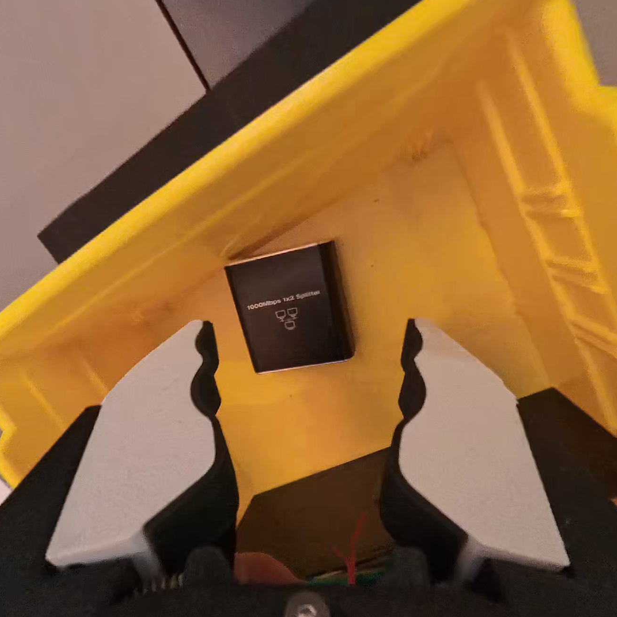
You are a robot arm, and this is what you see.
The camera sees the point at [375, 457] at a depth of 20.6 cm.
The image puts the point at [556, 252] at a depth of 12.6 cm.
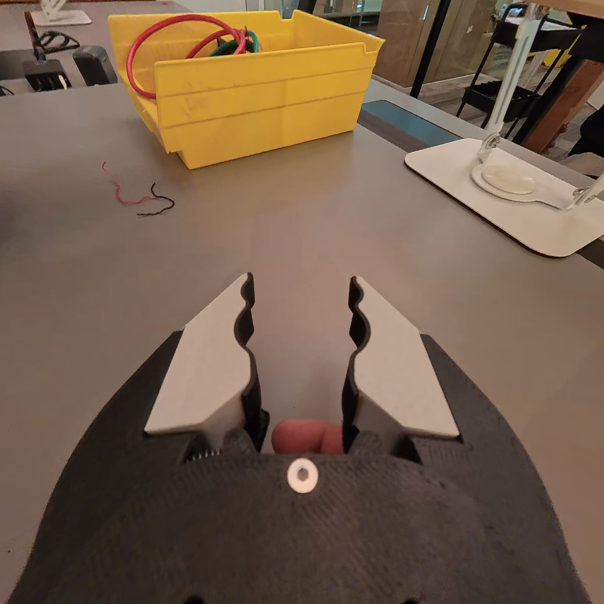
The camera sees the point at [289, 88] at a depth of 30.0 cm.
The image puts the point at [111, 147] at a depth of 33.6 cm.
